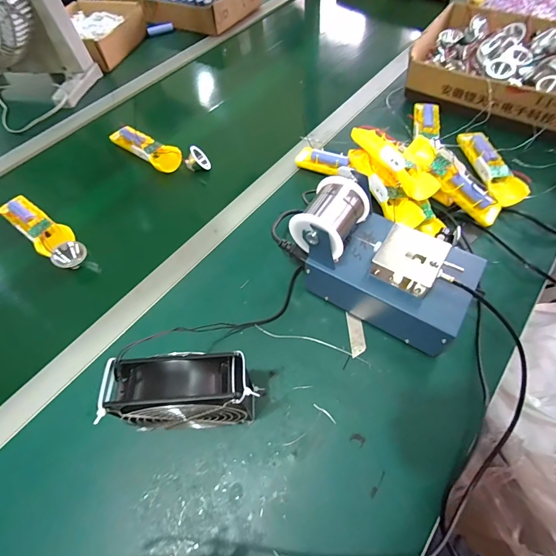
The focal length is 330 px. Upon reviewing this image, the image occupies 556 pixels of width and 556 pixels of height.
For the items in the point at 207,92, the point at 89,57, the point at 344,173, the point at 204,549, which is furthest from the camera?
the point at 207,92

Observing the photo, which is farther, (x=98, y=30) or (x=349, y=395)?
(x=98, y=30)

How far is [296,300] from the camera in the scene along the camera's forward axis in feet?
1.460

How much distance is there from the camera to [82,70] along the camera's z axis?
694 millimetres

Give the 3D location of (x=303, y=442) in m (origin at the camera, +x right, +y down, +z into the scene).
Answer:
(0.028, 0.177, 0.357)

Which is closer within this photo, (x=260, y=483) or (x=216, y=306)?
(x=260, y=483)

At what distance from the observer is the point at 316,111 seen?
48.12 inches

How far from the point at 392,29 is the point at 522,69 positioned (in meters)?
0.578

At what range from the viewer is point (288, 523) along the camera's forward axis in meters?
0.320

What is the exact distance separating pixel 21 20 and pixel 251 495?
0.881 metres

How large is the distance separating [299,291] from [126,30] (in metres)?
0.793

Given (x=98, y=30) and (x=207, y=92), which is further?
(x=207, y=92)

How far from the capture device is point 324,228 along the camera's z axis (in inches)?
13.61

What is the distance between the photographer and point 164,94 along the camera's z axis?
1.192m

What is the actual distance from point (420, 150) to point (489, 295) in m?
0.231

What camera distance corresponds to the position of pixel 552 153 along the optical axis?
1.840 ft

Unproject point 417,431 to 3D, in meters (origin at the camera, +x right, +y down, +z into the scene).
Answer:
(0.151, 0.165, 0.356)

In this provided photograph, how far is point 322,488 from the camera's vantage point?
0.334m

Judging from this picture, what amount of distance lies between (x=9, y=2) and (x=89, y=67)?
0.147 m

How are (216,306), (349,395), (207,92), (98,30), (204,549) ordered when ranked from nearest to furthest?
1. (204,549)
2. (349,395)
3. (216,306)
4. (98,30)
5. (207,92)

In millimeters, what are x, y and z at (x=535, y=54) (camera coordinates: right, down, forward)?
(454, -393, 584)

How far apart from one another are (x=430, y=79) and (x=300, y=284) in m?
0.465

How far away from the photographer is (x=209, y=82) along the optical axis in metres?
1.229
